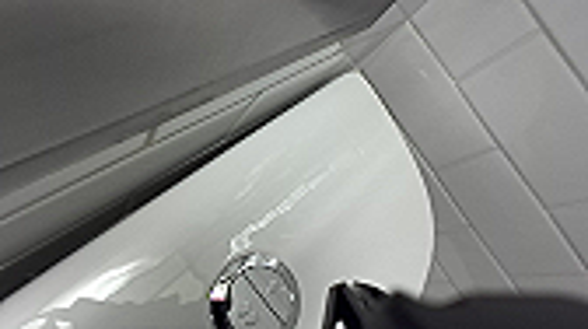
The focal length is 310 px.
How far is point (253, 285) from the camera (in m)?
0.196
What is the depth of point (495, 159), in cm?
30.8
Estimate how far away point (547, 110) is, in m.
0.262
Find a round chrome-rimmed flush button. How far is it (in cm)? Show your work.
Pixel: (253, 292)
Opposite edges: (211, 290), (295, 290)
Size in the image = 295 - 211 = 84 px
Real size ≈ 5.4 cm
Depth = focal length · real size / size in the image = 310 · 5.4 / 84 = 19.9 cm
